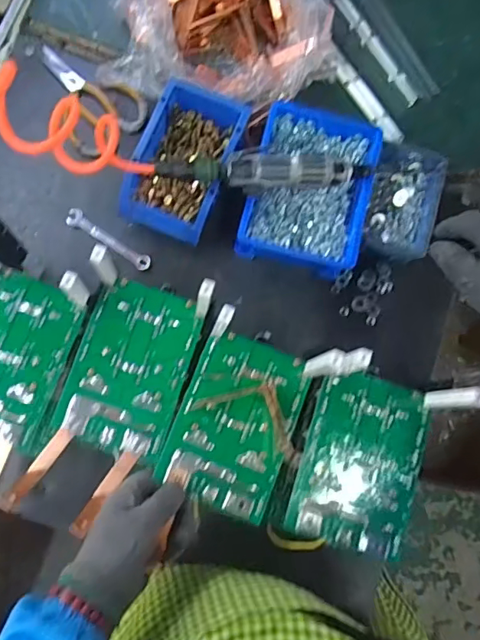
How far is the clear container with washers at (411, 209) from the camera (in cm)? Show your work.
Opposite edges: (418, 147), (389, 259)
True size across the view ≈ 14.9 cm
Apparent size = √((418 - 389)² + (259 - 147)²) = 116 px
Focal length ≈ 500 px
Depth = focal length × true size / apparent size = 500 × 14.9 / 116 = 64.2 cm
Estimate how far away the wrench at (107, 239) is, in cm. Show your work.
Opposite edges: (68, 213), (151, 266)
True size across the view ≈ 13.1 cm
Apparent size = √((151 - 68)² + (266 - 213)²) = 98 px
Depth = focal length × true size / apparent size = 500 × 13.1 / 98 = 66.8 cm
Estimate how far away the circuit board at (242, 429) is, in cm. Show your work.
Opposite edges: (271, 346), (205, 504)
True size across the view ≈ 16.8 cm
Apparent size = √((271 - 205)² + (504 - 346)²) = 171 px
Depth = focal length × true size / apparent size = 500 × 16.8 / 171 = 49.1 cm
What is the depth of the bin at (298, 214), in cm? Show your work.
Opposite edges: (329, 110), (291, 263)
True size across the view ≈ 20.3 cm
Apparent size = √((329 - 291)² + (263 - 110)²) = 158 px
Depth = focal length × true size / apparent size = 500 × 20.3 / 158 = 64.2 cm
